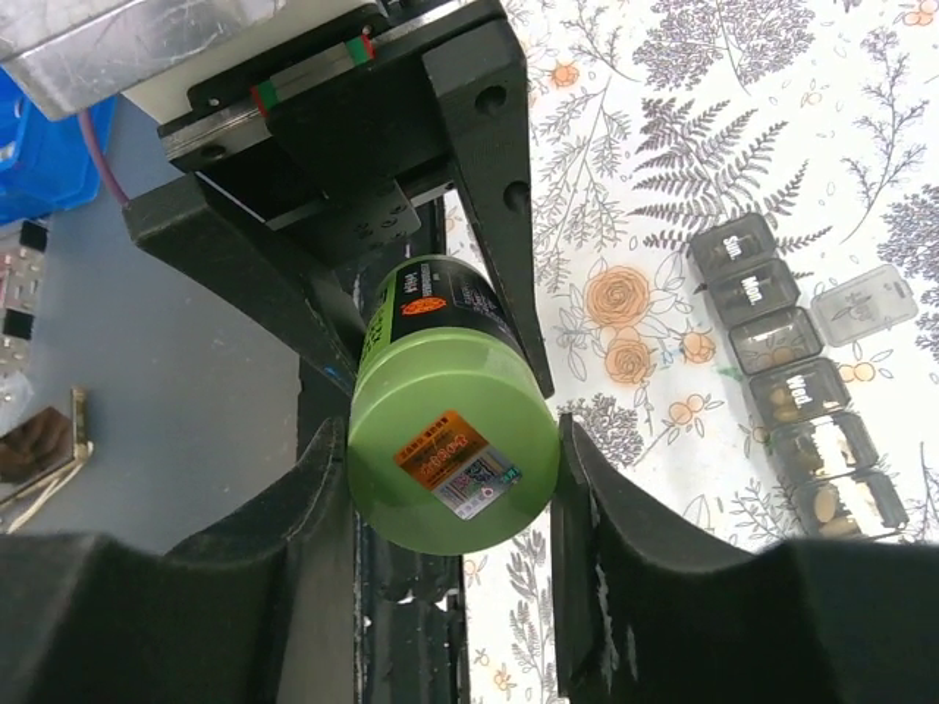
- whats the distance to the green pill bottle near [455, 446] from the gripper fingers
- 0.8 in
